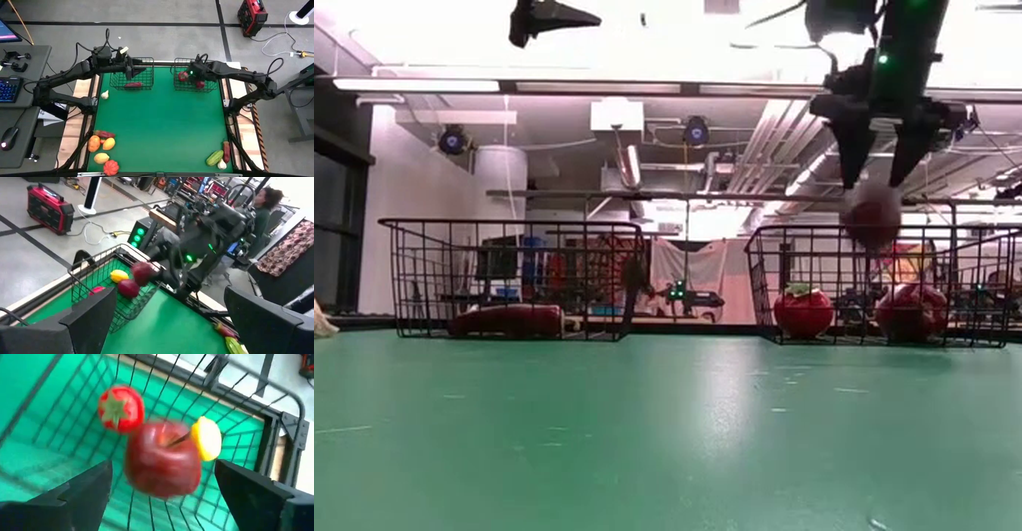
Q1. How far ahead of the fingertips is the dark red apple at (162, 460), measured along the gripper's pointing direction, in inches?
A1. approximately 2.7 in

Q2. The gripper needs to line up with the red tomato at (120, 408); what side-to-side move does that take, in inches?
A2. 2.1 in to the left

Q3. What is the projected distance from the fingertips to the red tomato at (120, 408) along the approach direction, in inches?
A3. approximately 5.7 in

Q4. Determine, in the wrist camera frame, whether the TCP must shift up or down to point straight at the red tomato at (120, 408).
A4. up

